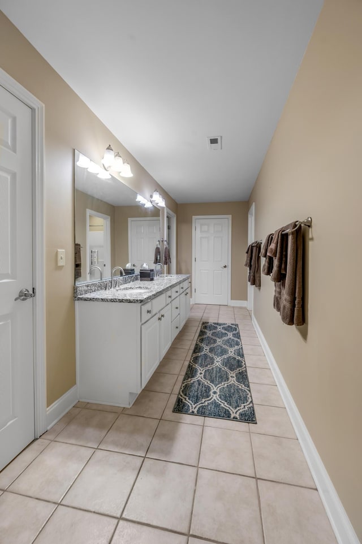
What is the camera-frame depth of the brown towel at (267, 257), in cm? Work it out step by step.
Edges: (268, 234), (268, 275)
Actual size across the view ≈ 35.4 cm
Apparent size = 275 - 234 = 41 px
Focal length ≈ 250 px
Distance = focal length × actual size / apparent size = 250 × 35.4 / 41 = 215.9 cm
